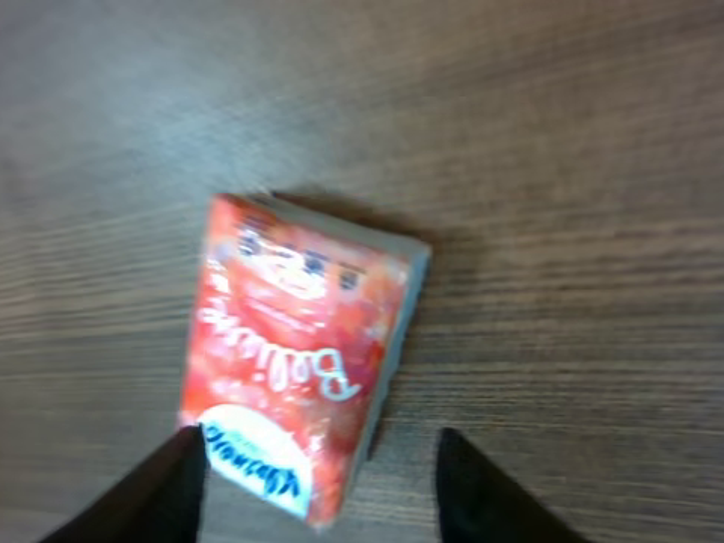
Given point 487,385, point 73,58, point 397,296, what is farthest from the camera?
point 73,58

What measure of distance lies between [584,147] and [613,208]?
0.050ft

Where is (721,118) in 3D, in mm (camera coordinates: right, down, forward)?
(73, -31, 106)

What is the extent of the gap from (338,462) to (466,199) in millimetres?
71

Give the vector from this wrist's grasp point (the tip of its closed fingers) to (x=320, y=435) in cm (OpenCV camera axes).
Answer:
(-0.1, 0.4, 2.0)

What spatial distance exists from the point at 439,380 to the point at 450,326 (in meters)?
0.016

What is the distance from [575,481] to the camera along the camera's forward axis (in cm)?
12.9

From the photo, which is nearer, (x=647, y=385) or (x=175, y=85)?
(x=647, y=385)

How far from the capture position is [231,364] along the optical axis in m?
0.120

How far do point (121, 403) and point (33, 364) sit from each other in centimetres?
4.7

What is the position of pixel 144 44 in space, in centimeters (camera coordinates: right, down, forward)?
(-6.7, -7.0, 14.5)

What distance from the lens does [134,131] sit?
15.2cm

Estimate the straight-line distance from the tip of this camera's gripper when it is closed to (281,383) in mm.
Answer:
25

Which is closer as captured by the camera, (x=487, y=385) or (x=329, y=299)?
(x=329, y=299)

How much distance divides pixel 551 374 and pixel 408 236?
5.0cm

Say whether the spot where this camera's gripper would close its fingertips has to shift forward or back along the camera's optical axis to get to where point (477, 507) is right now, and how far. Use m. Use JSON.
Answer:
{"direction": "back", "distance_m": 0.024}

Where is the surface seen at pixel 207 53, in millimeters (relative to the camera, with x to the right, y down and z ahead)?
(-45, -64, 139)

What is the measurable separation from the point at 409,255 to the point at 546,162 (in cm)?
4.0

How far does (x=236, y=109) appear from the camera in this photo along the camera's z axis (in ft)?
0.457

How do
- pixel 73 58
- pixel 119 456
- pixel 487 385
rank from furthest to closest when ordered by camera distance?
1. pixel 119 456
2. pixel 73 58
3. pixel 487 385

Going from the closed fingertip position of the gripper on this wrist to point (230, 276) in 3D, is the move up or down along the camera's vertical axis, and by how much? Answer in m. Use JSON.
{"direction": "up", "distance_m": 0.033}

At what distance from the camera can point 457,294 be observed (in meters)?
0.130

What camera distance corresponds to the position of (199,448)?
0.087 metres

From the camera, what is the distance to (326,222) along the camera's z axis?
120mm

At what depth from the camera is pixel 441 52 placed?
0.120 m

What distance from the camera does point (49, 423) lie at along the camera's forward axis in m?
0.192

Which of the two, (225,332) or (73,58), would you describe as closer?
(225,332)
